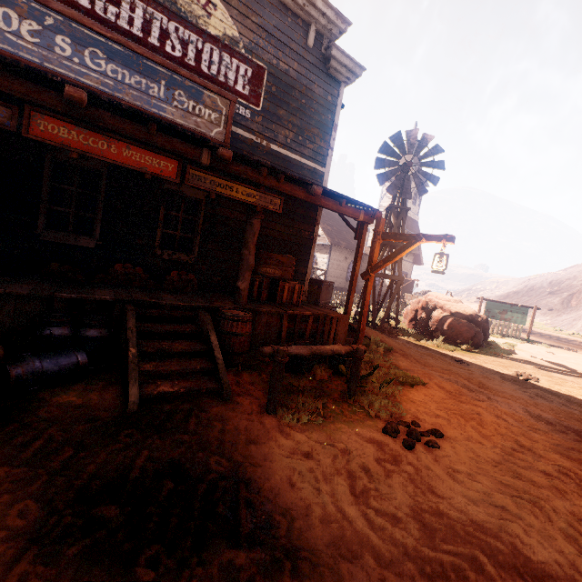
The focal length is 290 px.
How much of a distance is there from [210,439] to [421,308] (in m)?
13.2

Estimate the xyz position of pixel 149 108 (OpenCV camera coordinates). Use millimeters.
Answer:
(-2134, -2751, 4391)

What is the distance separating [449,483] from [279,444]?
1866 millimetres

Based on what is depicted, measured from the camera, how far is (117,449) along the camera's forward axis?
275cm

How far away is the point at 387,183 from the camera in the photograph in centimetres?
3169

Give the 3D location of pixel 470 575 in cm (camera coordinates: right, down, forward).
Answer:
(130, 206, 211)

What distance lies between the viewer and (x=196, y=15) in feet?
20.6

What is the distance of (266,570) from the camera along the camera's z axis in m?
1.91

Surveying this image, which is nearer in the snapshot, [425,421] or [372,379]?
[425,421]

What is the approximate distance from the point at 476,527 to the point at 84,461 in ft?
11.5

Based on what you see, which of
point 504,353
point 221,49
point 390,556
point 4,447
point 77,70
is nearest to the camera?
point 390,556

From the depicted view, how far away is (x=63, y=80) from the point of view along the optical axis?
3.60 metres

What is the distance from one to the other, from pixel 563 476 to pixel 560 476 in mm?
52

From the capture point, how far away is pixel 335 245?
27.9 m

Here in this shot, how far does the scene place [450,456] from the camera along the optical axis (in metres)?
3.63

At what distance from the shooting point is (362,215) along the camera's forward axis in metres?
7.09

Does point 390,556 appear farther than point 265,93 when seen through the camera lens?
No

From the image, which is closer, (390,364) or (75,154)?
(75,154)

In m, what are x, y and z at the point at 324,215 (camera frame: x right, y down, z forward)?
(3.54, -8.11, 31.06)

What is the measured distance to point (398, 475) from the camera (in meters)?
3.07

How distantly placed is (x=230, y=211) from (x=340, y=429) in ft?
18.7

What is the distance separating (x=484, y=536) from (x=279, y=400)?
2577 millimetres

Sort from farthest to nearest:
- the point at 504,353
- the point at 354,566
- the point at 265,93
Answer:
the point at 504,353 → the point at 265,93 → the point at 354,566
